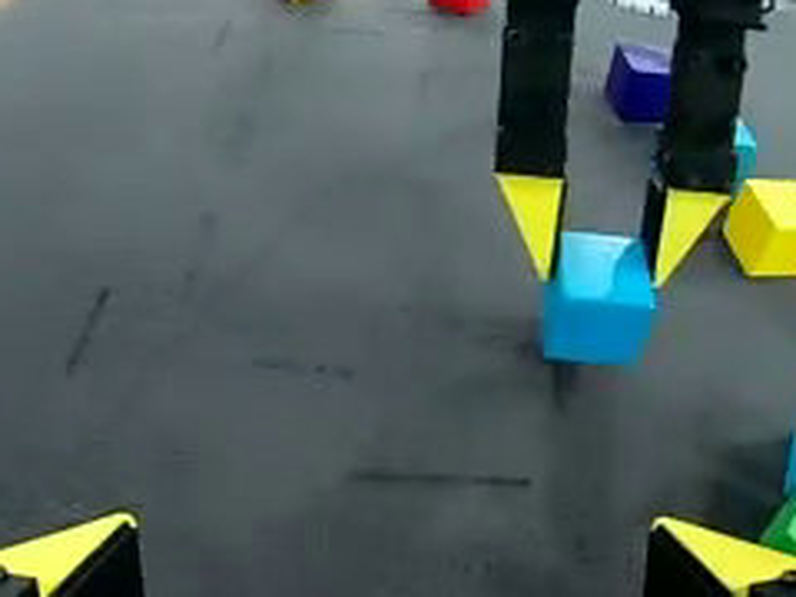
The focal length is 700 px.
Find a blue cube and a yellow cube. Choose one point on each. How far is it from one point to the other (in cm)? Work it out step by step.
Blue cube: at (598, 300), depth ≈ 20.2 cm
Yellow cube: at (774, 223), depth ≈ 24.7 cm
Offset in the image plane ≈ 9.4 cm
Depth offset = 24.7 - 20.2 = 4.5 cm
Straight-line distance = √(offset in the image plane² + depth offset²) = √(9.4² + 4.5²) = 10.4 cm
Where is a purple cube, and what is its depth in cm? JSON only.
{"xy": [635, 67], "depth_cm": 32.0}
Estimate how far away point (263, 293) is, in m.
0.249
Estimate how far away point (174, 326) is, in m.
0.236
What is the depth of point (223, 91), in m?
0.340
